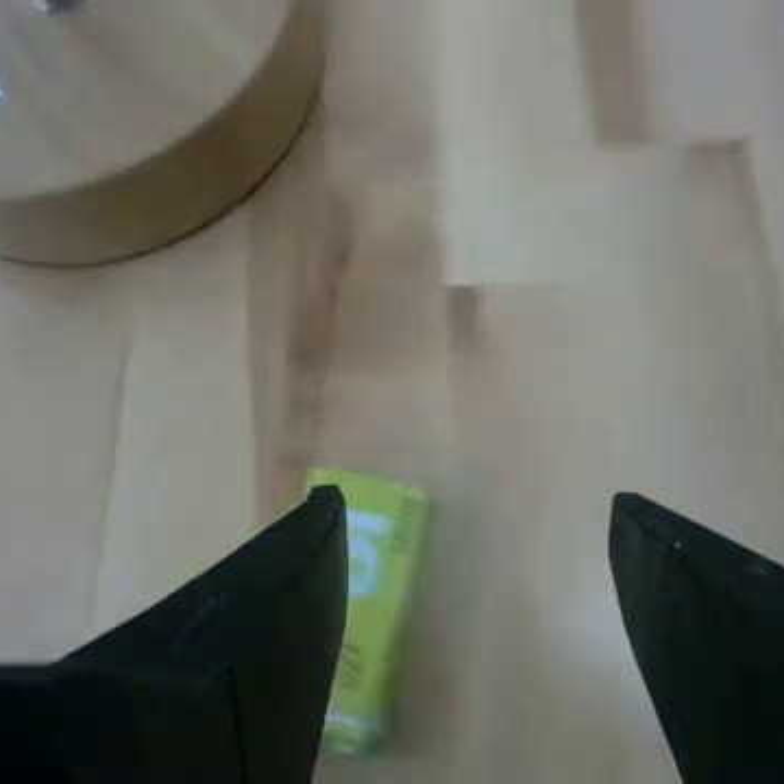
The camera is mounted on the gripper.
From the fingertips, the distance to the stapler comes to 7 centimetres.
